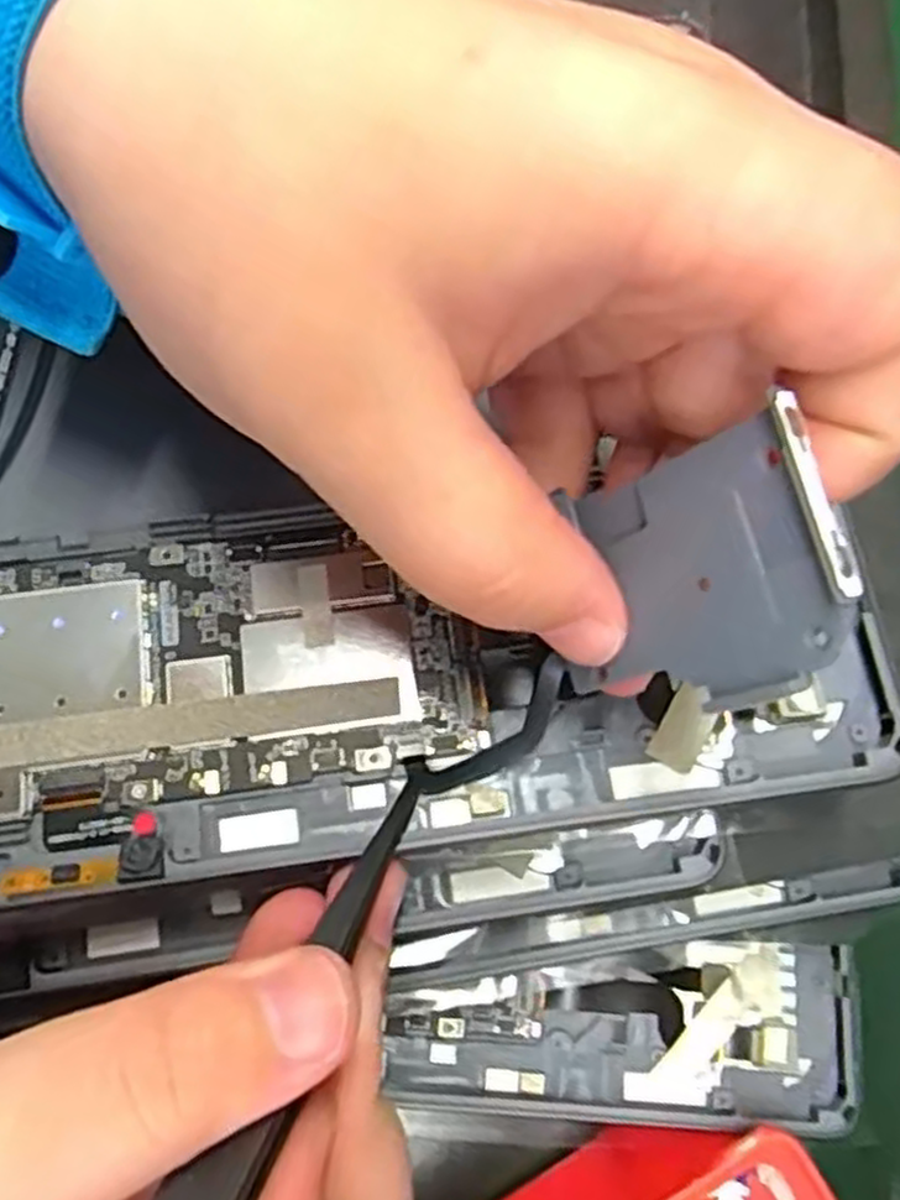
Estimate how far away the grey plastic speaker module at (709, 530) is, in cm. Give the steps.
Edges: (778, 391), (778, 692)
Physical size ~ 4.0 cm
Size in pixels = 692 - 391 = 301 px
Focal length ~ 900 px
Distance from the camera = focal length * physical size / size in pixels = 900 * 4.0 / 301 = 12.0 cm
